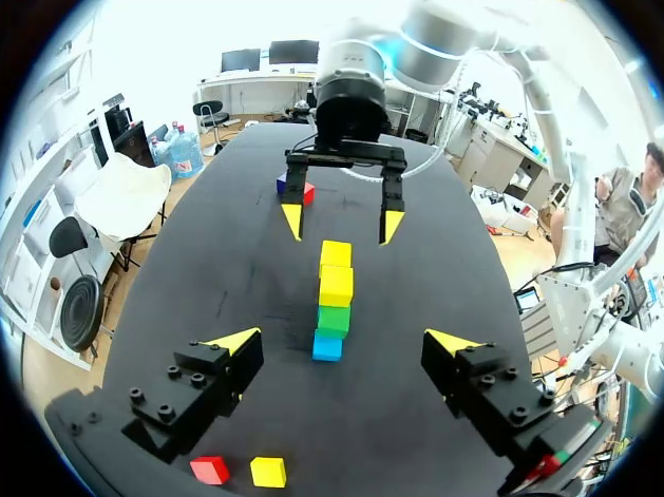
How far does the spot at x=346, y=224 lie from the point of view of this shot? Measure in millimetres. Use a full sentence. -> In camera coordinates, the spot at x=346, y=224 has a depth of 384 mm.
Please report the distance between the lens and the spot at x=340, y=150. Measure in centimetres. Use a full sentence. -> The spot at x=340, y=150 appears at a camera distance of 22.8 cm.
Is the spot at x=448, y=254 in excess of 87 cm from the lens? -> No.
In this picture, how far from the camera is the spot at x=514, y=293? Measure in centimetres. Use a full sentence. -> The spot at x=514, y=293 sits 80.0 cm from the camera.
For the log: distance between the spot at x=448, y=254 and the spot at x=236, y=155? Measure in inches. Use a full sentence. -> The spot at x=236, y=155 lies at a distance from the spot at x=448, y=254 of about 21.3 in.
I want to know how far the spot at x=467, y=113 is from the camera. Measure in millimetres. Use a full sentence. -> From the viewpoint of this photo, the spot at x=467, y=113 is 1611 mm away.
